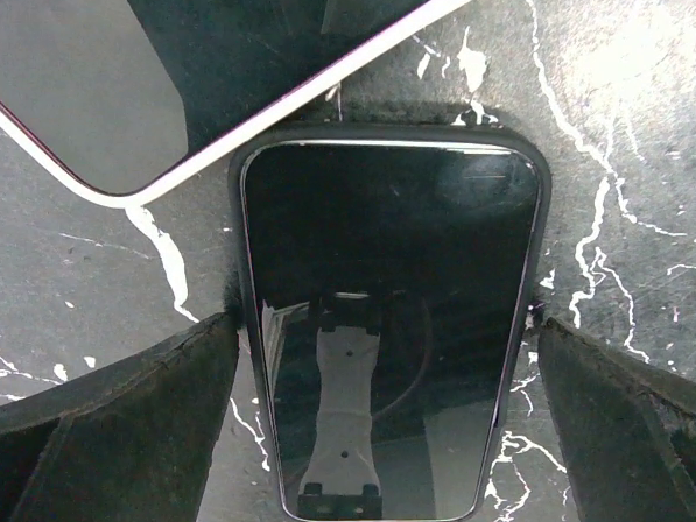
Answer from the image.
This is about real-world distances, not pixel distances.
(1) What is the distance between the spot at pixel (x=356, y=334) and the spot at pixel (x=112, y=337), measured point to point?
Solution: 7.6 cm
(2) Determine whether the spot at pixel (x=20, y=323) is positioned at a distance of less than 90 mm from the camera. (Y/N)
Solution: N
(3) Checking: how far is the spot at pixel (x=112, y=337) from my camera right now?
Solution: 16.0 cm
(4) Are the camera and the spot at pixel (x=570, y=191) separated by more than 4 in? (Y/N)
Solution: Y
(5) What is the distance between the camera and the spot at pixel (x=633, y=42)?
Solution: 10.4 cm
